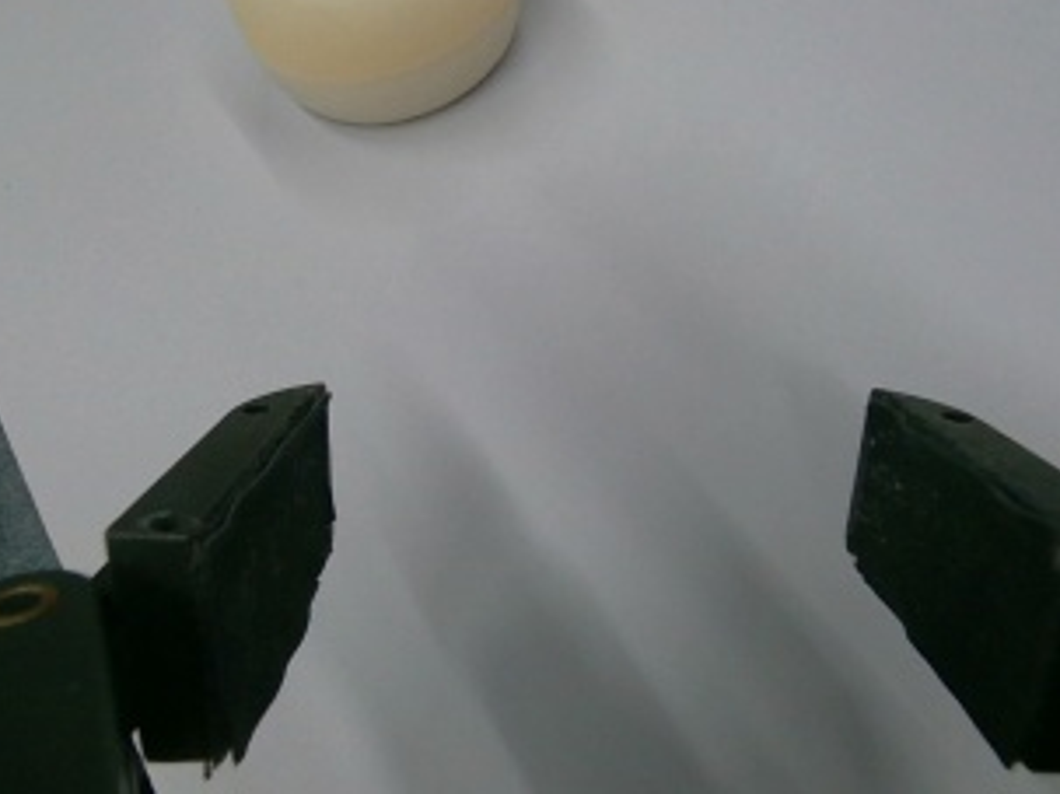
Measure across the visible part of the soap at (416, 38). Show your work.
Actual size: about 5.6 cm
Endpoints: (250, 38), (509, 38)
Size in pixels = 509 - 250 = 259 px
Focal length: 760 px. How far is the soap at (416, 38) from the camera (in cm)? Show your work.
Distance = focal length * actual size / size in pixels = 760 * 5.6 / 259 = 16.4 cm
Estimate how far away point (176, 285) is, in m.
0.16
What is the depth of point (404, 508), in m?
0.13
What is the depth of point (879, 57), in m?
0.16
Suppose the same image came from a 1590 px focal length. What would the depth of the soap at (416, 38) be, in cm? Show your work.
Distance = focal length * actual size / size in pixels = 1590 * 5.6 / 259 = 34.4 cm
